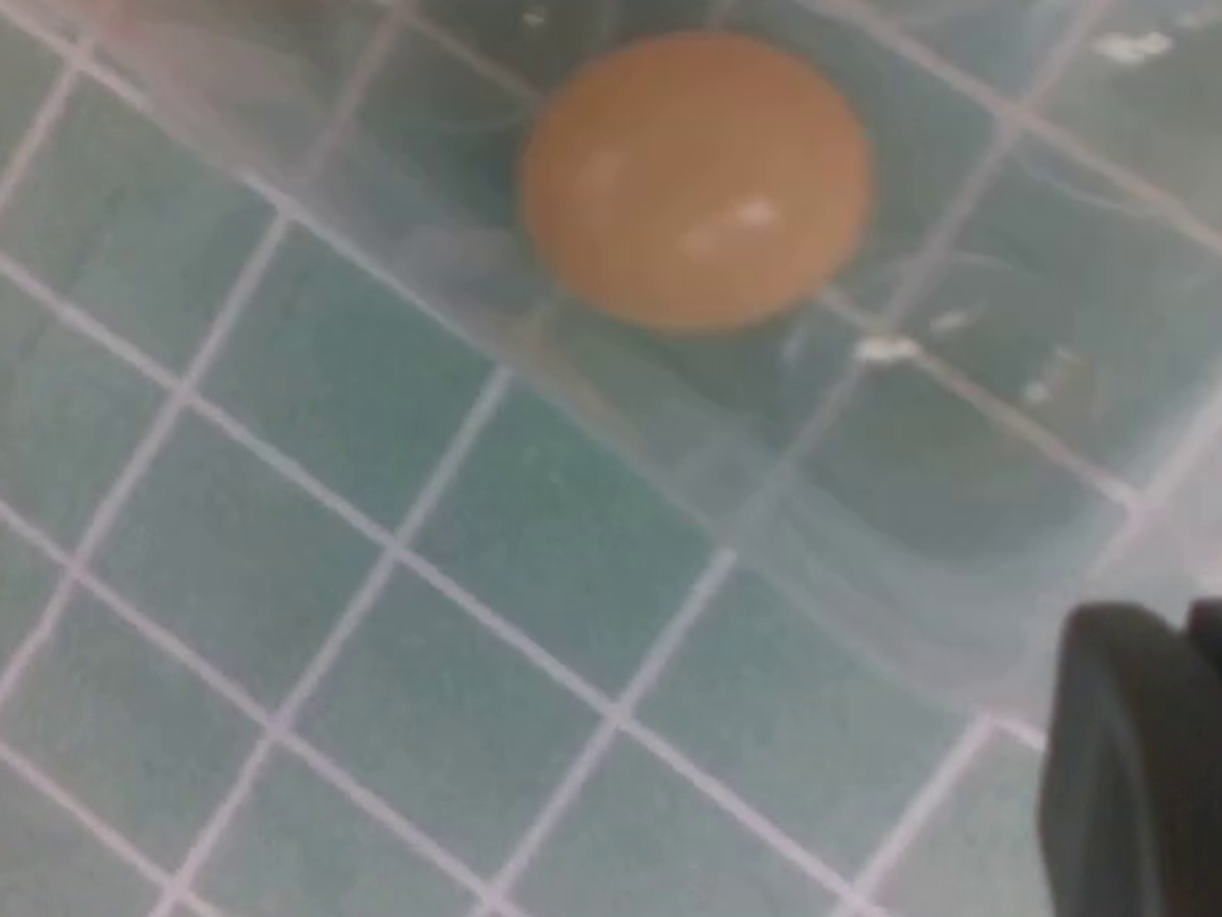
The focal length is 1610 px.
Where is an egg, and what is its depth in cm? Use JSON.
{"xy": [700, 194], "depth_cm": 22.6}
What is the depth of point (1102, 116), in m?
0.249
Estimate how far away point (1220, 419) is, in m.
0.248
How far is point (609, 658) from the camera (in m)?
0.278
